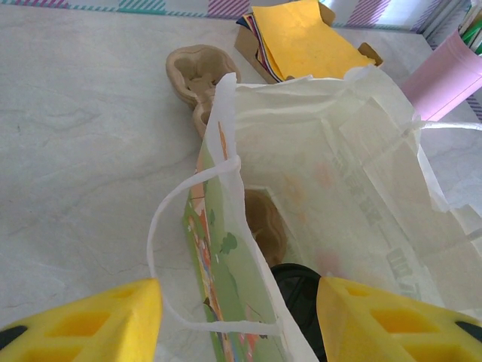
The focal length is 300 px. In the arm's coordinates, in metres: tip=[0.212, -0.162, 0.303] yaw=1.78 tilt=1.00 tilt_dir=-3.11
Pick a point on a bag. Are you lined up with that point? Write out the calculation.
Bag: at (330, 147)
Where the gripper would land if it went straight down: (174, 335)
Offset right in the picture ≈ 0.111 m
Offset up in the picture ≈ 0.143 m
Picture right, in the arm's axes = (cos(yaw), sin(yaw)) = (cos(1.78), sin(1.78)) = (-0.208, 0.978)
Picture up, in the arm's axes = (-sin(yaw), cos(yaw)) = (-0.978, -0.208)
Move = offset right × picture right + offset up × picture up = 0.111 × (-0.208, 0.978) + 0.143 × (-0.978, -0.208) = (-0.163, 0.079) m
Target = tip + move = (0.212, -0.162) + (-0.163, 0.079) = (0.049, -0.083) m
Distance to move = √((-0.163)² + 0.079²) = 0.181 m
Lined up (within 0.02 m)? 0.181 ≥ 0.02, so no
